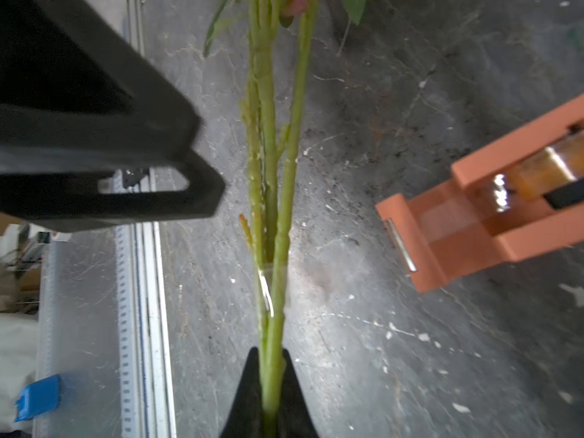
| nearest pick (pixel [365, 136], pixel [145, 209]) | Pixel [145, 209]. |
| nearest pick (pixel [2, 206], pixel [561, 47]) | Pixel [2, 206]. |
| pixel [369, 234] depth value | 0.18 meters. |
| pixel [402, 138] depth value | 0.18 meters. |
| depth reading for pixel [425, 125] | 0.17 meters. |
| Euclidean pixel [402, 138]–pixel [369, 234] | 0.07 meters. |
